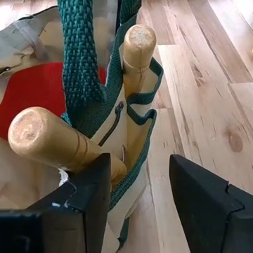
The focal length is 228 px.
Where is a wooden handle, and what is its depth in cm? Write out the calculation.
Pixel: (55, 141)
Opposite edges: (41, 161), (66, 125)
Apparent size = √((66 - 41)² + (161 - 125)²) = 44 px
Physical size ≈ 1.6 cm
Depth = focal length × physical size / apparent size = 228 × 1.6 / 44 = 8.3 cm
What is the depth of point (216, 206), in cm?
6.4
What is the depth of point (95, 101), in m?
0.108
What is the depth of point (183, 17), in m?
0.454
